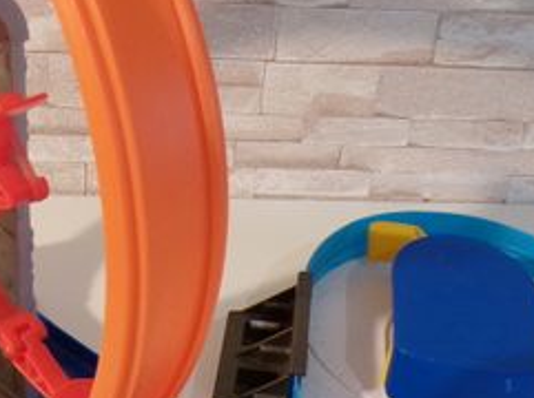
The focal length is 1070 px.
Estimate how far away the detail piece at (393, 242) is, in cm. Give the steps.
Endpoints: (366, 235), (426, 235)
True size ≈ 3.1 cm
Apparent size = 426 - 366 = 60 px
Distance = focal length · true size / apparent size = 1070 · 3.1 / 60 = 55.3 cm
